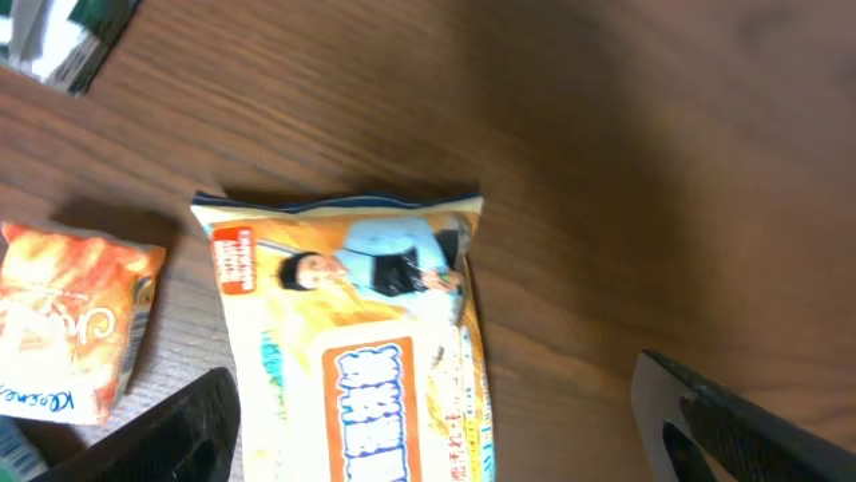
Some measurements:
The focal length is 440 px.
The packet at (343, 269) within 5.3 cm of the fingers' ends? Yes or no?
no
